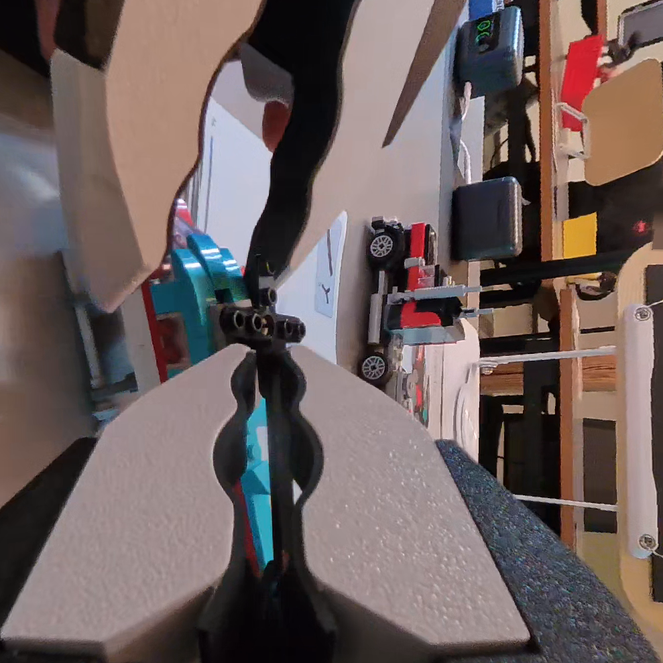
Input: I want to know how far the hub at x=260, y=325 is from the truck at x=406, y=293.
Output: The distance is about 20.8 centimetres.
Input: Where along the depth axis is the spot at pixel x=356, y=232, counting from the camera?
Output: 35.2 centimetres or so.
Input: quick q: the truck at x=406, y=293 under 80 centimetres from the cam? Answer yes or no.
Output: Yes.
